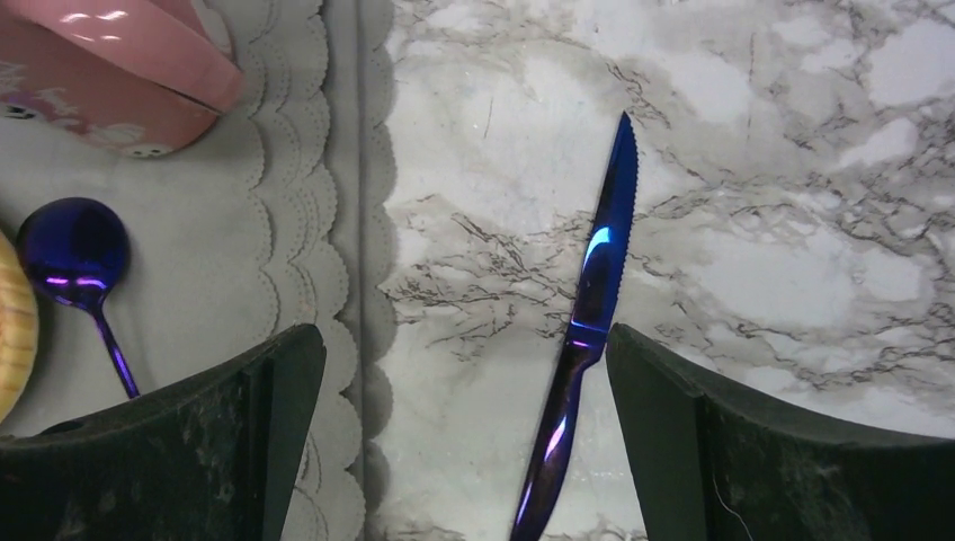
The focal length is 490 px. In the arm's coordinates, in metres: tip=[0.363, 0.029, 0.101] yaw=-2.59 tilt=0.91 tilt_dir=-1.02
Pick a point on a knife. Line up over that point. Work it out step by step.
Knife: pixel (605, 256)
Going straight down, the gripper lands at: (471, 320)
Error right in the image ~ 0.063 m
Error up in the image ~ 0.029 m
Image right, in the arm's axes = (cos(yaw), sin(yaw)) = (cos(-2.59), sin(-2.59)) = (-0.852, -0.524)
Image up, in the arm's axes = (-sin(yaw), cos(yaw)) = (0.524, -0.852)
Move = error right * image right + error up * image up = 0.063 * (-0.852, -0.524) + 0.029 * (0.524, -0.852) = (-0.038, -0.058) m
Goal = tip + move = (0.363, 0.029) + (-0.038, -0.058) = (0.325, -0.029) m
Distance to move = sqrt((-0.038)**2 + (-0.058)**2) = 0.069 m
Lined up already (within 0.02 m)? 0.069 >= 0.02, so no
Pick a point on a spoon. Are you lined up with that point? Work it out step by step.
Spoon: pixel (71, 237)
Going straight down, the gripper lands at: (471, 320)
Error right in the image ~ -0.178 m
Error up in the image ~ 0.039 m
Image right, in the arm's axes = (cos(yaw), sin(yaw)) = (cos(-2.59), sin(-2.59)) = (-0.852, -0.524)
Image up, in the arm's axes = (-sin(yaw), cos(yaw)) = (0.524, -0.852)
Move = error right * image right + error up * image up = -0.178 * (-0.852, -0.524) + 0.039 * (0.524, -0.852) = (0.172, 0.060) m
Goal = tip + move = (0.363, 0.029) + (0.172, 0.060) = (0.535, 0.089) m
Distance to move = sqrt(0.172**2 + 0.060**2) = 0.182 m
Lined up (within 0.02 m)? 0.182 >= 0.02, so no
